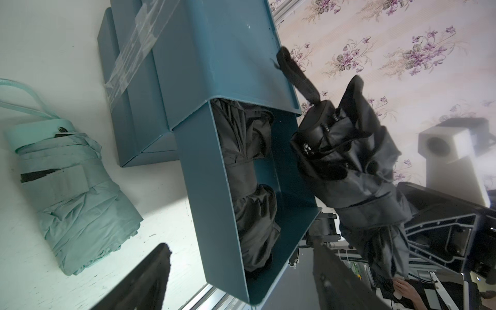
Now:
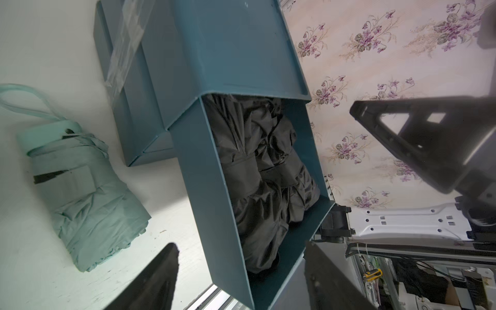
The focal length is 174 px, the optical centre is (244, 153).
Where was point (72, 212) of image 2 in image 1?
[63, 212]
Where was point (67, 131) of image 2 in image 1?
[60, 129]
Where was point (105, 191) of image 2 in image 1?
[98, 191]
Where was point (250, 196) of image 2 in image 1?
[249, 196]
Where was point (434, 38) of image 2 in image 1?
[403, 64]
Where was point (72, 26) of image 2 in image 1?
[69, 26]
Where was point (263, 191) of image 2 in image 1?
[260, 193]
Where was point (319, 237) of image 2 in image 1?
[304, 243]
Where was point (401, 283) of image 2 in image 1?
[377, 288]
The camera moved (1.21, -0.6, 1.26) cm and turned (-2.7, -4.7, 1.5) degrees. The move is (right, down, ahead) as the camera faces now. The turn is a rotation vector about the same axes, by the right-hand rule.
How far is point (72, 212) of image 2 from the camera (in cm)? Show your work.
Match in image 1: (63, 212)
Lens distortion: small
With the camera's turn undone = (63, 212) rotated by (2.7, 4.7, -1.5) degrees = (94, 203)
Disparity in x = 94 - 72 = 22 px
Pixels from centre = 94 - 244 = -150 px
Depth = (focal length * move right - pixels from centre * move ahead) / disparity = (174 * 1.21 - (-150) * 1.26) / 22 = (210.54 - (-189)) / 22 = 399.54 / 22 = 18.2 cm
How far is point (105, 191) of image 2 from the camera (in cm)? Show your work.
Match in image 1: (98, 191)
Lens distortion: small
With the camera's turn undone = (98, 191) rotated by (2.7, 4.7, -1.5) degrees = (123, 184)
Disparity in x = 123 - 105 = 18 px
Pixels from centre = 123 - 244 = -121 px
Depth = (focal length * move right - pixels from centre * move ahead) / disparity = (174 * 1.21 - (-121) * 1.26) / 18 = (210.54 - (-152.46)) / 18 = 363 / 18 = 20.2 cm
